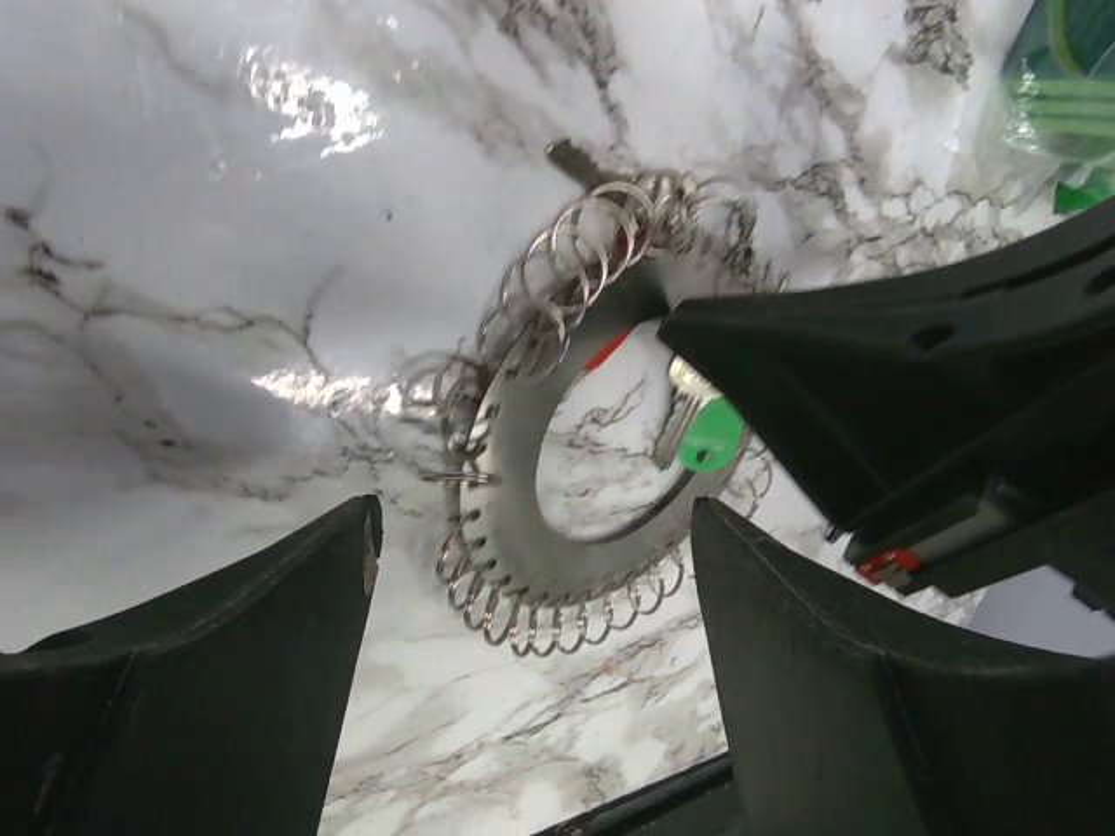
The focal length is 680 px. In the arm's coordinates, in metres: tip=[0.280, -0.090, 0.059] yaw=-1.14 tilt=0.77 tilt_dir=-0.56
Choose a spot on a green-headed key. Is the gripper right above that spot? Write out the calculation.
Green-headed key: at (709, 436)
Where the gripper would land: (421, 429)
Offset right in the picture ≈ 0.113 m
Offset up in the picture ≈ -0.037 m
Picture right, in the arm's axes = (cos(yaw), sin(yaw)) = (cos(-1.14), sin(-1.14)) = (0.418, -0.909)
Picture up, in the arm's axes = (-sin(yaw), cos(yaw)) = (0.909, 0.418)
Move = offset right × picture right + offset up × picture up = 0.113 × (0.418, -0.909) + (-0.037) × (0.909, 0.418) = (0.014, -0.118) m
Goal = tip + move = (0.280, -0.090) + (0.014, -0.118) = (0.294, -0.208) m
Length of the move = √(0.014² + (-0.118)²) = 0.119 m
Lined up (within 0.02 m)? 0.119 ≥ 0.02, so no
